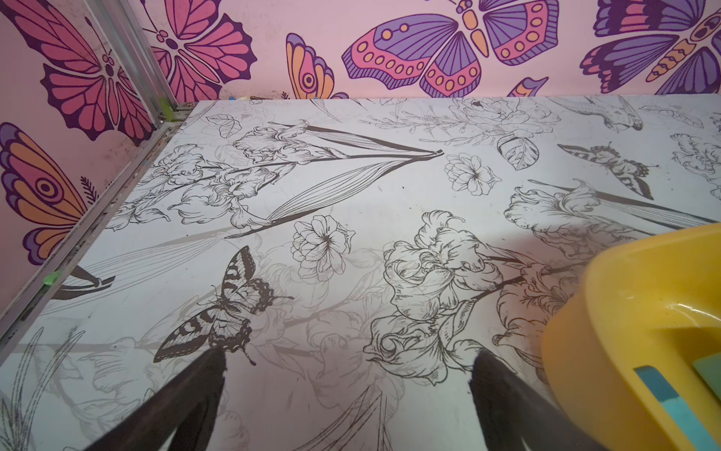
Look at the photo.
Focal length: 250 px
### Does the surface at x=76, y=124 appear deeper in the image than the surface at x=617, y=232?
1) Yes 2) No
1

### how far away is the surface at x=580, y=413 from the surface at x=76, y=124
1) 537 millimetres 2) 1150 millimetres 3) 251 millimetres 4) 2461 millimetres
1

### The surface at x=91, y=32 closer than the surface at x=104, y=429?
1) No 2) Yes
1

### Is the surface at x=649, y=146 more in the foreground than the surface at x=586, y=298?
1) No 2) Yes
1

### Any idea how far the surface at x=586, y=298 is from the surface at x=104, y=429?
1) 271 millimetres 2) 141 millimetres
1

### Need depth of the surface at x=580, y=413 from the camera.
1) 130 millimetres 2) 52 millimetres 3) 82 millimetres 4) 33 millimetres
1

